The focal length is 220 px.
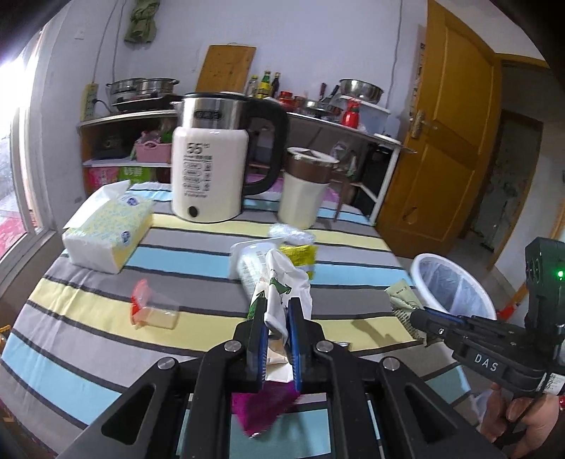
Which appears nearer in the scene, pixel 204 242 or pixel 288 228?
pixel 204 242

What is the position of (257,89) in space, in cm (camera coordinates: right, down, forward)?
(-13.7, -94.5, 105.0)

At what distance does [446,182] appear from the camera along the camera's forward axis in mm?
1086

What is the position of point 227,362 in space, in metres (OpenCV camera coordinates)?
(-0.019, 0.042, 0.069)

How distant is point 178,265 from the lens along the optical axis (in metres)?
0.264

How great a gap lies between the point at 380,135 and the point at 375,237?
740 mm

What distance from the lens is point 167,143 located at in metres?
0.847

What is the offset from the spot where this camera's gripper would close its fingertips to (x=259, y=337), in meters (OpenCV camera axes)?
(-0.008, 0.003, -0.046)

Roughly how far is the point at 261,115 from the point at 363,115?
1010 millimetres

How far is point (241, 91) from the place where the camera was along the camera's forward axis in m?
1.041

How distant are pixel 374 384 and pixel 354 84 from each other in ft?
4.328

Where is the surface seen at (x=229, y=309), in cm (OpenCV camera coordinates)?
(-5.5, 6.9, 22.6)

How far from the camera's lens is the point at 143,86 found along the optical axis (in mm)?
739

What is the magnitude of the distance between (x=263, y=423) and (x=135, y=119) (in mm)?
1320

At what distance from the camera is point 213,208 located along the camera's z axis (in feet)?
1.160

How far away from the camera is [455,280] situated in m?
0.407

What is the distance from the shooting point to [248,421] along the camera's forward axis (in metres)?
0.126

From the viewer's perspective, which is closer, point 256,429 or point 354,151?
point 256,429

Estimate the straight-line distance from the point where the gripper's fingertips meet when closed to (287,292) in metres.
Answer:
0.008

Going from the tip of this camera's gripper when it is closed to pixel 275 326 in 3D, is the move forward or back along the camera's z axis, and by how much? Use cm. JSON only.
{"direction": "back", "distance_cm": 2.9}

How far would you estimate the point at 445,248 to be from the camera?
1387 millimetres

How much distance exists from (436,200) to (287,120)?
1355mm

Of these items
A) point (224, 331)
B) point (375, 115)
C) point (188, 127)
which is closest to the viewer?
point (224, 331)

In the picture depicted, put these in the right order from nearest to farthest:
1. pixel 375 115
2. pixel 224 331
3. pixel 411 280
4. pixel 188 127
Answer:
pixel 224 331 → pixel 188 127 → pixel 411 280 → pixel 375 115

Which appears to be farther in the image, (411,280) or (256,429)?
(411,280)

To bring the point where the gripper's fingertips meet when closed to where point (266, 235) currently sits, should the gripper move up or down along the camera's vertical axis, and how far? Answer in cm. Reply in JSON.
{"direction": "up", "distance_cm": 5.3}

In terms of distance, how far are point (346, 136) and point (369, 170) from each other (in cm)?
29.6
